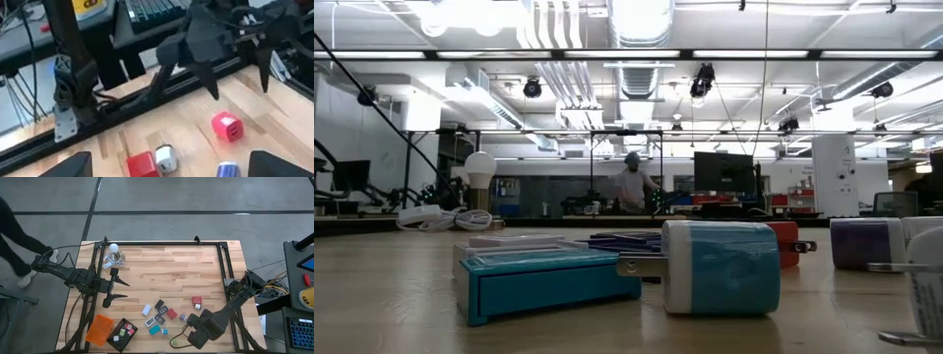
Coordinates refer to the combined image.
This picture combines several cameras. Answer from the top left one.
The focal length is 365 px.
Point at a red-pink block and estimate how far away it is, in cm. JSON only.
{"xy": [228, 129], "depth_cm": 57.0}
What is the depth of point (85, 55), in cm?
70.1
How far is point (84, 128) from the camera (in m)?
0.76
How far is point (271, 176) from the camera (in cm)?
9.0
